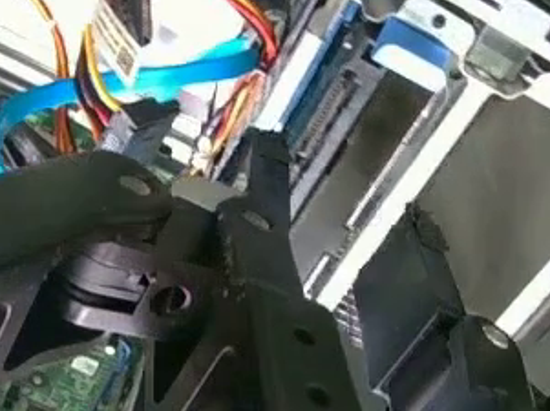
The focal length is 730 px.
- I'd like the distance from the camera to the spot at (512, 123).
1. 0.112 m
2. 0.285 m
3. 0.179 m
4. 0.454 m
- 2.
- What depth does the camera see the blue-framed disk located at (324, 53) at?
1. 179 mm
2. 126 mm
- 1.
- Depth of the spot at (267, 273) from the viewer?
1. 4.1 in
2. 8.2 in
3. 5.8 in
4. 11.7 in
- 1.
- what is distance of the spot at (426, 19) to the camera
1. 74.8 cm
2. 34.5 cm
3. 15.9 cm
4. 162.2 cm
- 3.
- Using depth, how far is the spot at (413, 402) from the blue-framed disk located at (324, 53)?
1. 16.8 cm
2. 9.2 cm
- 2.
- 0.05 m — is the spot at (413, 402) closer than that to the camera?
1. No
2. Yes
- 1.
